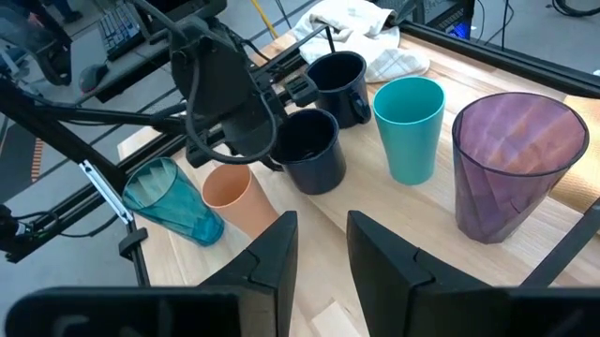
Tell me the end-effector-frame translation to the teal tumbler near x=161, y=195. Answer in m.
Go 0.208m left, 0.132m down and 0.303m forward.
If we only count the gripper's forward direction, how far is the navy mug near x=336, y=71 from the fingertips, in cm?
I'd say 43.7cm.
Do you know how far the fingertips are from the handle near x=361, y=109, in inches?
15.2in from the fingertips.
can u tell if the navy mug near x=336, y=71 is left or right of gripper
My answer: right.
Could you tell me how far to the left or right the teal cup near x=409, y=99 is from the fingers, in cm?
It comes to 12.6cm right.
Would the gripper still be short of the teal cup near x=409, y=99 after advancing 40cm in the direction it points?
No.
